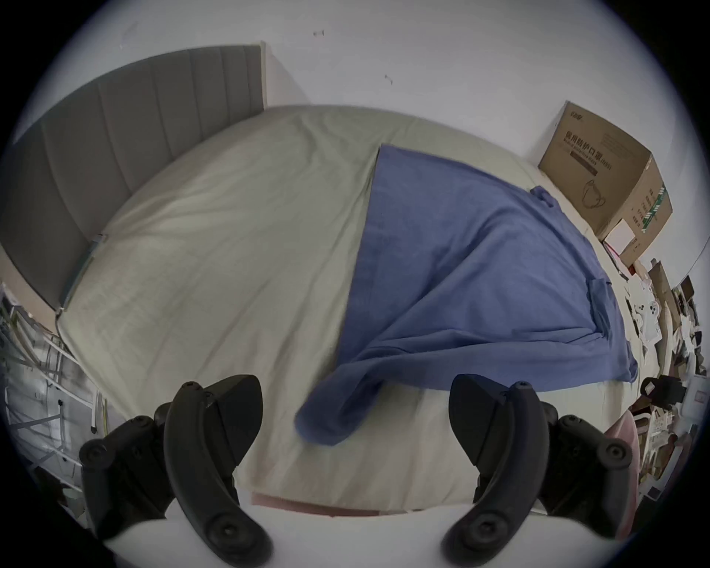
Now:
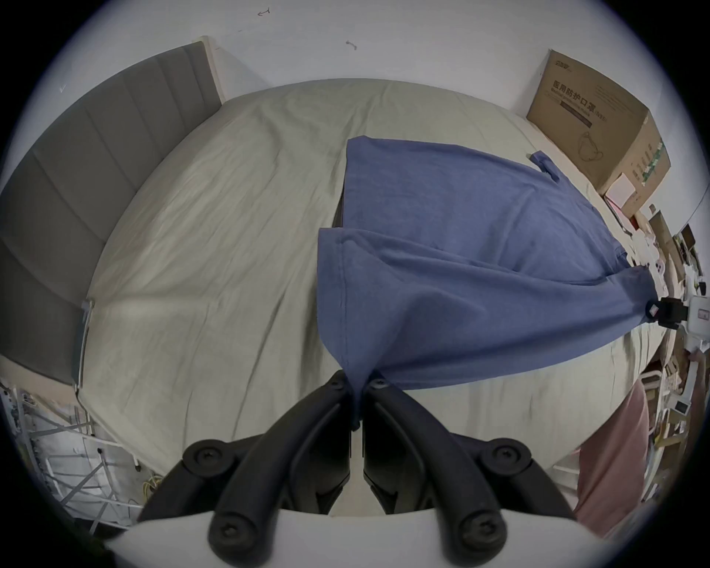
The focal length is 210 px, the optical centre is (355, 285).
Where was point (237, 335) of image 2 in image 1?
[245, 273]
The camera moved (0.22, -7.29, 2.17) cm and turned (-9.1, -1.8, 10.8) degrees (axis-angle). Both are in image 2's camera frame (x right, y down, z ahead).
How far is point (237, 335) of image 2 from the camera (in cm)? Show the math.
In image 1: (245, 273)
Lens distortion: too large to triangulate
Estimated depth ~ 18.2 cm
